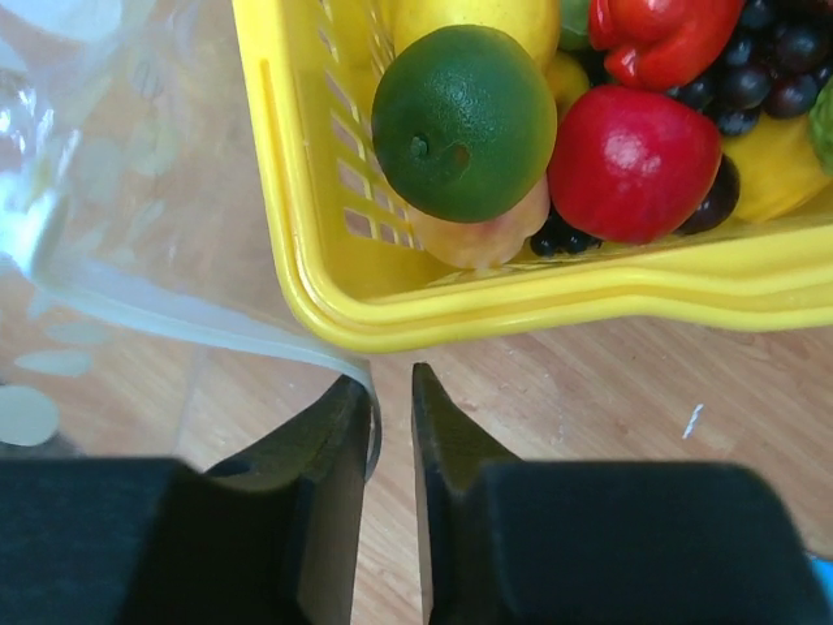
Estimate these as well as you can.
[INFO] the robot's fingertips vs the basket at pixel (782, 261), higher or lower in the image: lower
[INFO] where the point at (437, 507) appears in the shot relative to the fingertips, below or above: below
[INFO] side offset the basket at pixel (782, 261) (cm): right by 9.4
